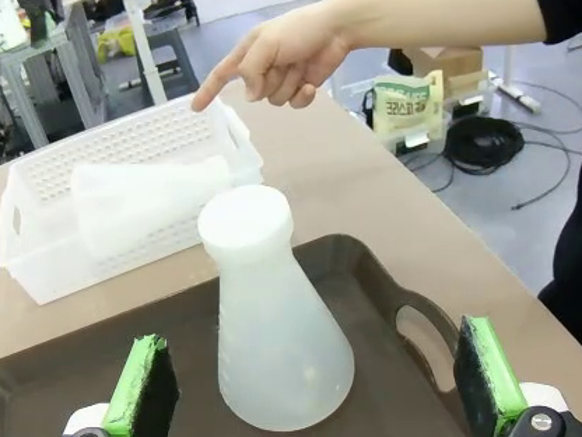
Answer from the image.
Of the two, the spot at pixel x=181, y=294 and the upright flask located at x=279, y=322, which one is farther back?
The spot at pixel x=181, y=294 is more distant.
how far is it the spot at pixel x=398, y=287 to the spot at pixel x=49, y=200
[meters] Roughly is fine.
That's roughly 0.47 m.
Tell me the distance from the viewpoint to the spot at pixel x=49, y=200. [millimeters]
About 625 mm.
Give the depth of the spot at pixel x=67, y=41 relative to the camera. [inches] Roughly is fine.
It's 78 in away.
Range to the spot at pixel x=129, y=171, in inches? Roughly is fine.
Estimated at 20 in.
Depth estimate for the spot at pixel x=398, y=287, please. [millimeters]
Roughly 403 mm from the viewpoint.
